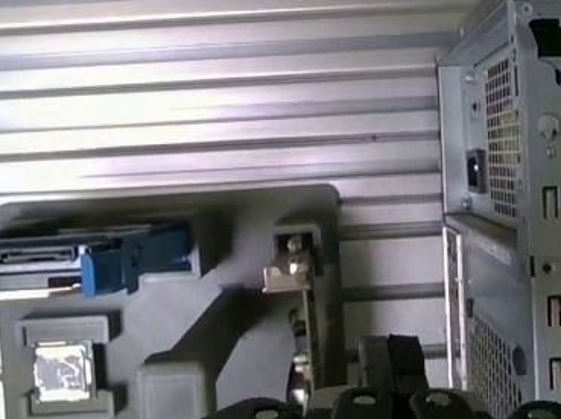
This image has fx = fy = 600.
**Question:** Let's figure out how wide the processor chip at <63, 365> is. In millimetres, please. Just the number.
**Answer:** 35

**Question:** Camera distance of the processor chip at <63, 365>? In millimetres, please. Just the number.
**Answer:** 363

